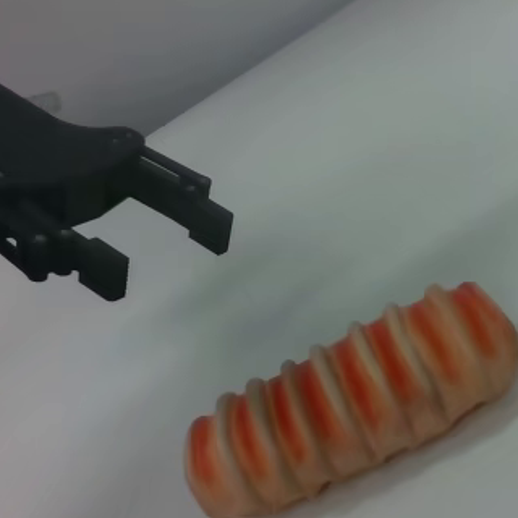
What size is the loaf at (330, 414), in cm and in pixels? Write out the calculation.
True size: about 14.0 cm
Edge pixels: (192, 487), (509, 321)
Size in the image = sqrt((509 - 192)^2 + (487 - 321)^2) = 358 px
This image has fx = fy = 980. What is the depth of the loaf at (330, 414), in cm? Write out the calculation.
Distance from the camera = focal length * true size / size in the image = 980 * 14.0 / 358 = 38.3 cm
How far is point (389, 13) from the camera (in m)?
0.874
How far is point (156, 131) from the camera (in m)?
0.903
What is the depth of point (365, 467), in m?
0.381
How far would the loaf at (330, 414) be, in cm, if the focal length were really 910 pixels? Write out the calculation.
Distance from the camera = focal length * true size / size in the image = 910 * 14.0 / 358 = 35.6 cm
